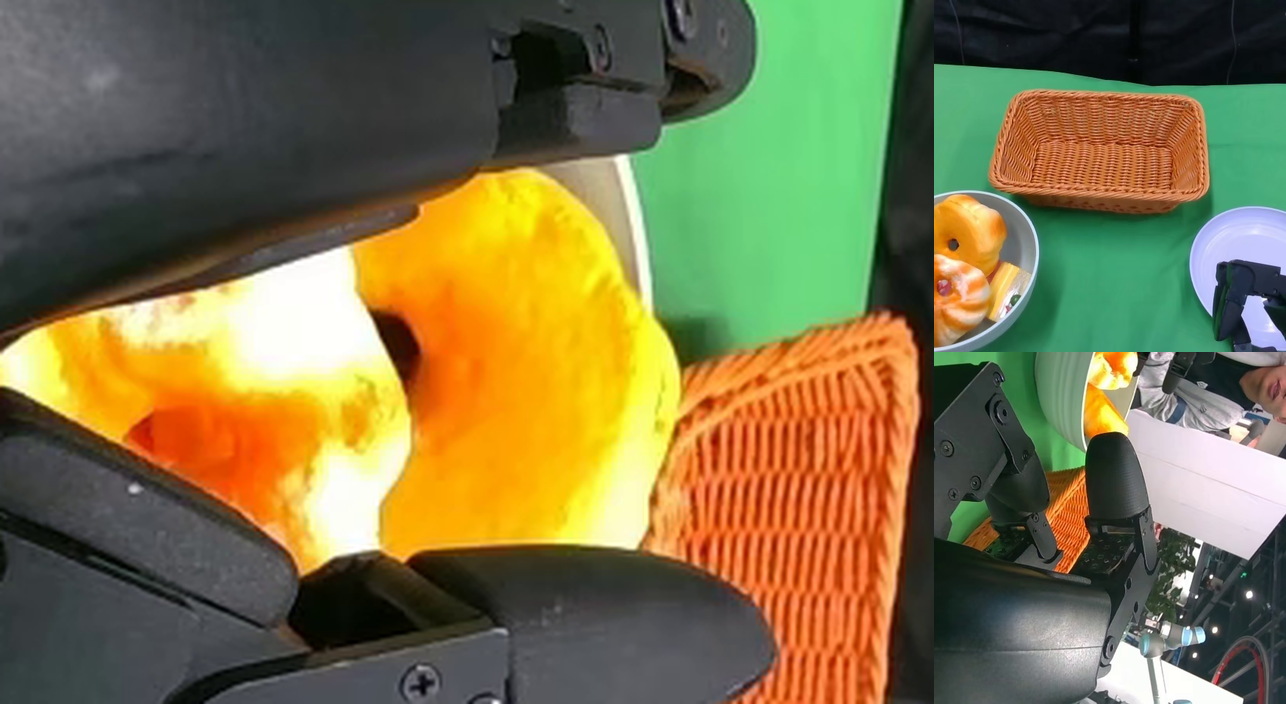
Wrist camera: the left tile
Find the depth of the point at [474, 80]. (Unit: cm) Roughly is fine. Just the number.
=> 9
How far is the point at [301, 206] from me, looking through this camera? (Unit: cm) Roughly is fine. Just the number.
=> 8
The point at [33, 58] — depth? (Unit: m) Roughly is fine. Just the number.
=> 0.06
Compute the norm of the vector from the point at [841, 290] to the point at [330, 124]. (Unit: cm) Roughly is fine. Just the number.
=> 57
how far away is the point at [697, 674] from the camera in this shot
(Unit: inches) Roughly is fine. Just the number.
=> 5
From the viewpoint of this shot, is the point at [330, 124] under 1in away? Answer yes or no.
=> no
